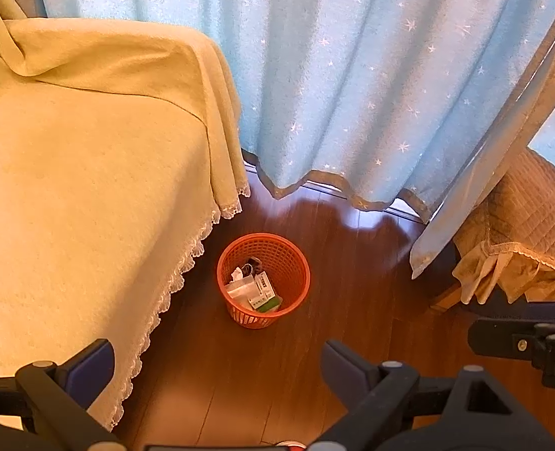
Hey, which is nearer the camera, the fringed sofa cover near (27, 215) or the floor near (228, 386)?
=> the fringed sofa cover
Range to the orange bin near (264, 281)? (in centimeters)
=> approximately 95.1 cm
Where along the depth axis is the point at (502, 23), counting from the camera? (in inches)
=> approximately 22.6 in
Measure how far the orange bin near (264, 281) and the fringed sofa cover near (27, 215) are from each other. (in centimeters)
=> approximately 59.6 cm
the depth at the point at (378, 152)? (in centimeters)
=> approximately 96.1 cm
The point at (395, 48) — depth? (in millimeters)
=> approximately 739 mm
